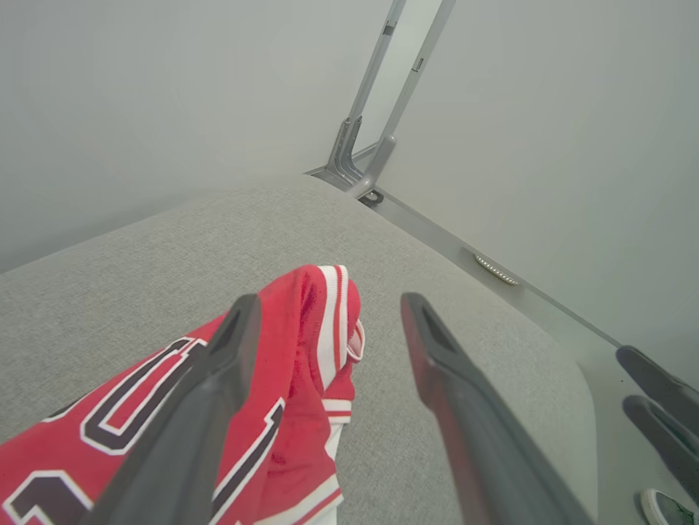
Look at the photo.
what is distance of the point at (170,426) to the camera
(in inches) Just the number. 2.3
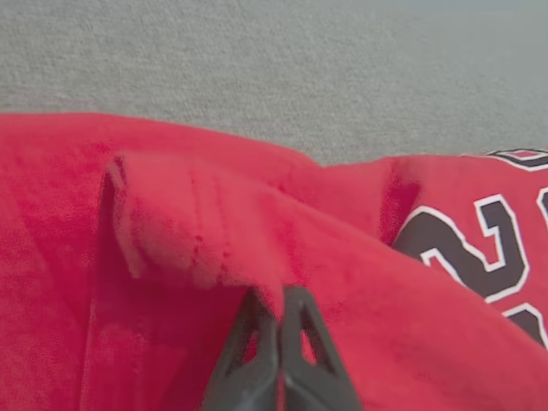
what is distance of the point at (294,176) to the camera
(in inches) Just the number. 6.8
